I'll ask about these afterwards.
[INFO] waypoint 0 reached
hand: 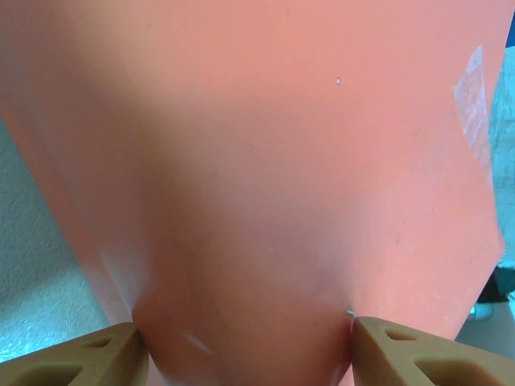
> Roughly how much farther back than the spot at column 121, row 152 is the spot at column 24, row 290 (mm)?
Depth difference is 41 mm.
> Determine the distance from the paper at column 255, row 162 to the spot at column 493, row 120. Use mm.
They're about 444 mm apart.
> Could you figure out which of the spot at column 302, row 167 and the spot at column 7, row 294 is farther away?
The spot at column 7, row 294 sits farther back.
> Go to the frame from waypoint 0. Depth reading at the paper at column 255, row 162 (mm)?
That's 69 mm.
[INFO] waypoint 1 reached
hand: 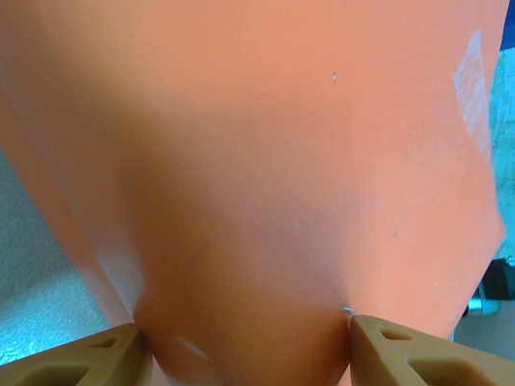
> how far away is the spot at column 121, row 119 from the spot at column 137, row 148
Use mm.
Best guess: 5 mm.
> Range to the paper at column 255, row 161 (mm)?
The camera is 71 mm from the paper at column 255, row 161.
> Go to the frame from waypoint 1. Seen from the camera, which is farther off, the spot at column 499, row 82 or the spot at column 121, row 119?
The farther one is the spot at column 499, row 82.
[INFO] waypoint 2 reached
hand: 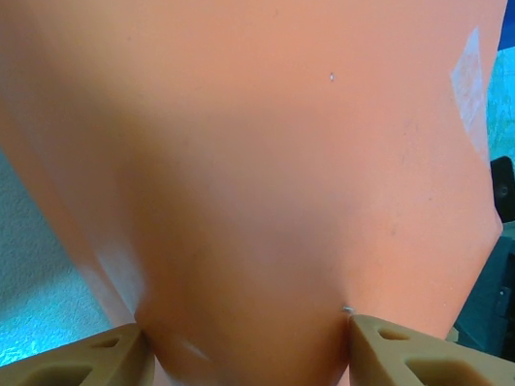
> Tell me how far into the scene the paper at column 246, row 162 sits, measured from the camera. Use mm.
About 68 mm.
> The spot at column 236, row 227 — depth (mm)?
67 mm from the camera.
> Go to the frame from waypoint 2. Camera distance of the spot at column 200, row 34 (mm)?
The spot at column 200, row 34 sits about 62 mm away.
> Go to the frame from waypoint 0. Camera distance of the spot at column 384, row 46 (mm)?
The depth is 97 mm.
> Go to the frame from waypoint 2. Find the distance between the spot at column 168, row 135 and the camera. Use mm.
Around 61 mm.
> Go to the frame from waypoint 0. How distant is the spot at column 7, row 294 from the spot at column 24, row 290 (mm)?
Somewhere around 4 mm.
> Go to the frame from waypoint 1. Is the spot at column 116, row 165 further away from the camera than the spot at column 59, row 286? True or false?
false
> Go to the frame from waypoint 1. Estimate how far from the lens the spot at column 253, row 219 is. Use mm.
About 71 mm from the camera.
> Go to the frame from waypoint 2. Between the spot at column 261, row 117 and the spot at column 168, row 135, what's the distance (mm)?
About 18 mm, straight-line.
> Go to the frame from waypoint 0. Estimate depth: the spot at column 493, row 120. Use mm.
Around 423 mm.
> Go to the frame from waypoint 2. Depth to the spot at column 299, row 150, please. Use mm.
About 77 mm from the camera.
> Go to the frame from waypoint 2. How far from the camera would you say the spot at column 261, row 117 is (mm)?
Depth: 70 mm.
